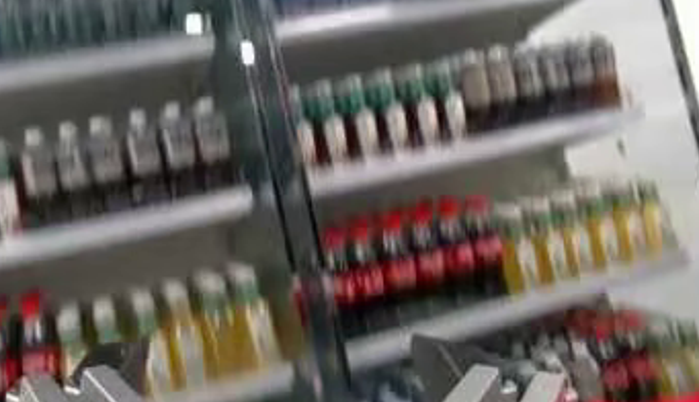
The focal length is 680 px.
point [175, 179]/point [544, 132] closer to camera: Point [175, 179]
point [642, 144]/point [404, 165] closer to camera: Point [404, 165]
camera depth of point [382, 134]: 1.094 m
sensor-to-point [203, 169] distance: 1.036 m
